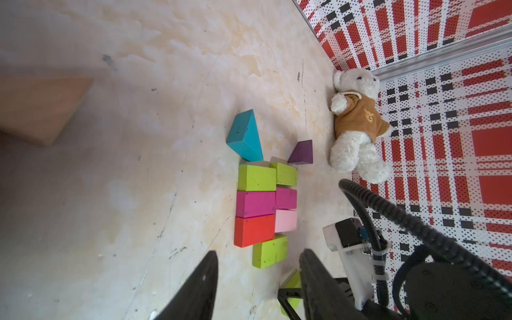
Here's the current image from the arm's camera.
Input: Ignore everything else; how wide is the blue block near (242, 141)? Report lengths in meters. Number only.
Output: 0.038
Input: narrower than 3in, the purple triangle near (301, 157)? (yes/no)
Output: yes
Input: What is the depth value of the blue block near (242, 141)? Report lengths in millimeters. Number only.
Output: 193
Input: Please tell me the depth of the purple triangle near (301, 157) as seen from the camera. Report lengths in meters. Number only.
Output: 0.304
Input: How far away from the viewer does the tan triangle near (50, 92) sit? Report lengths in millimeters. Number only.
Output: 90
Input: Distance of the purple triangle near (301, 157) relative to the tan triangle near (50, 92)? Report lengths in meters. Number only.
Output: 0.279
